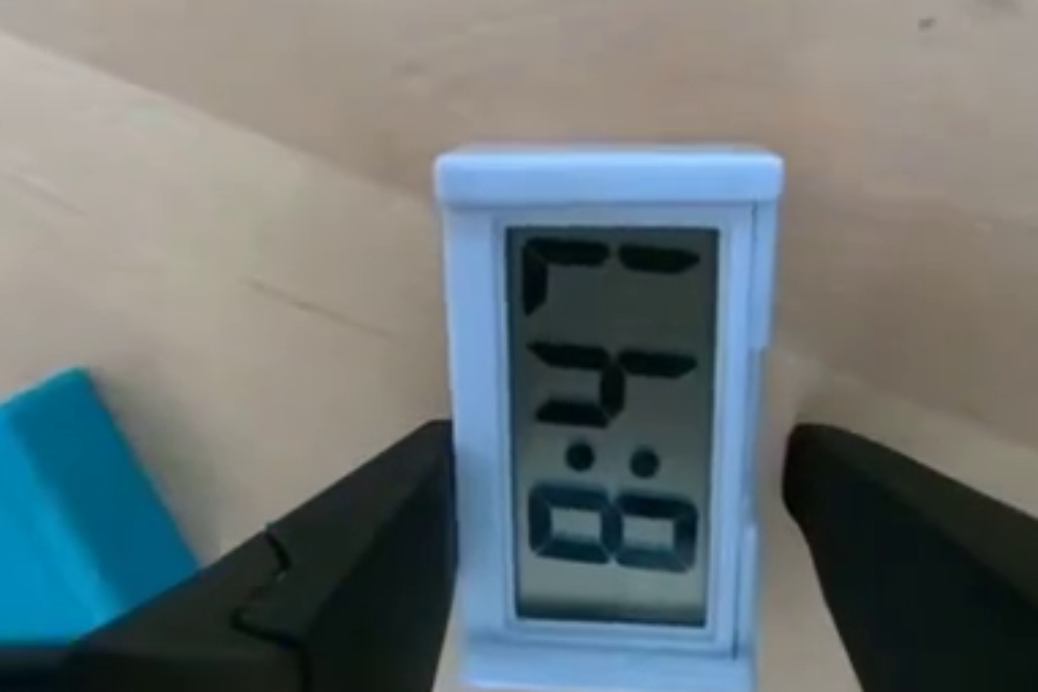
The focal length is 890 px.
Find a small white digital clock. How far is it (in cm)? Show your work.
Location: (608, 241)
Edge pixels: (586, 690), (610, 149)
Apparent size = sqrt((610 - 586)^2 + (690 - 149)^2) = 542 px
Actual size ≈ 6.1 cm
Depth = focal length * actual size / apparent size = 890 * 6.1 / 542 = 10.0 cm
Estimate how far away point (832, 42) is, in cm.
8.8
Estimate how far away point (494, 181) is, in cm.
8.9
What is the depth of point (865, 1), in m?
0.087
